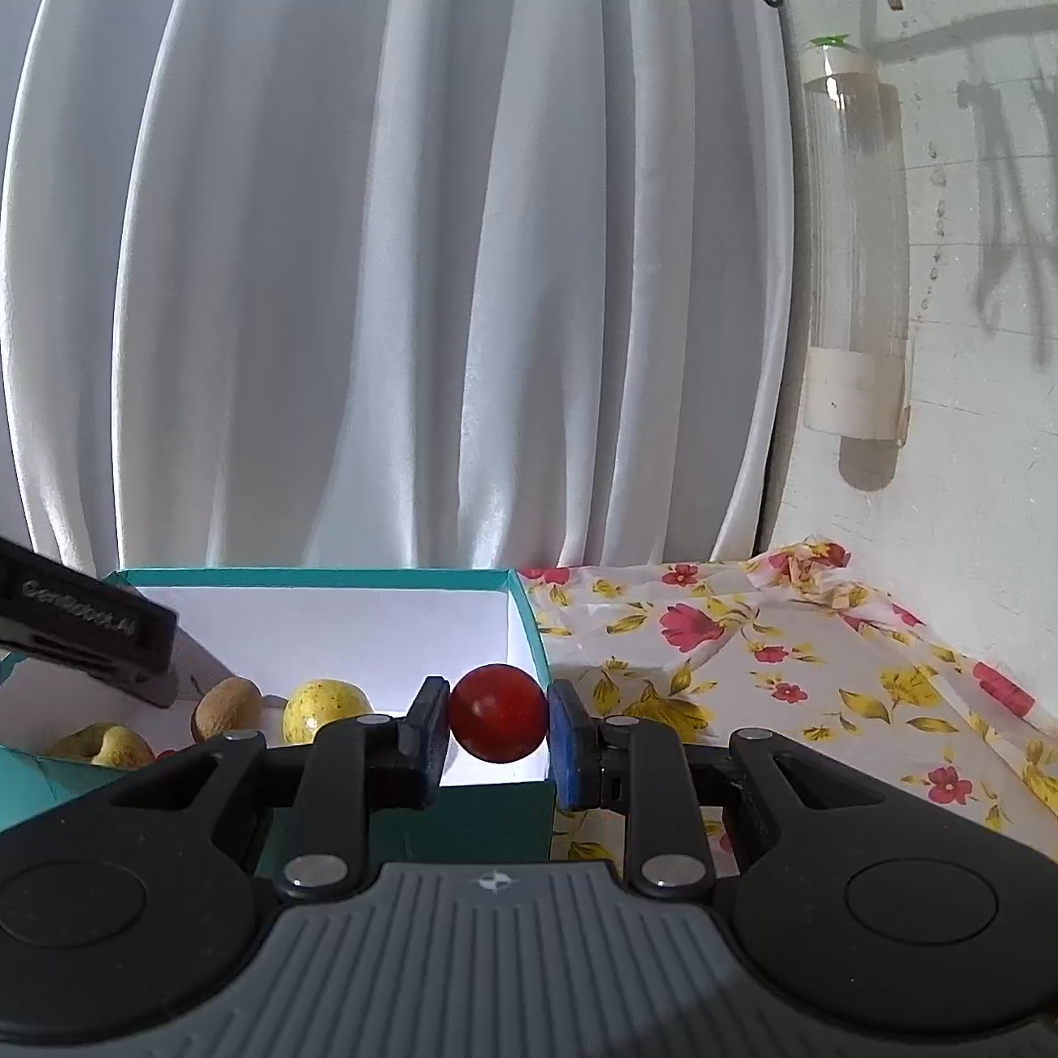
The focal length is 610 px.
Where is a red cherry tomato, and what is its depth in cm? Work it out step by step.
Pixel: (497, 703)
Opposite edges: (498, 663), (498, 762)
Apparent size = 762 - 663 = 99 px
Actual size ~ 2.2 cm
Depth = focal length * actual size / apparent size = 610 * 2.2 / 99 = 13.6 cm
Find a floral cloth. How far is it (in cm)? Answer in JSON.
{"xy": [773, 640], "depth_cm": 51.2}
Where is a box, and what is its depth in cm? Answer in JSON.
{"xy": [375, 630], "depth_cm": 39.2}
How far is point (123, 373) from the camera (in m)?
0.45
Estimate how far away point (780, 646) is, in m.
0.50
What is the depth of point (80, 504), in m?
0.49
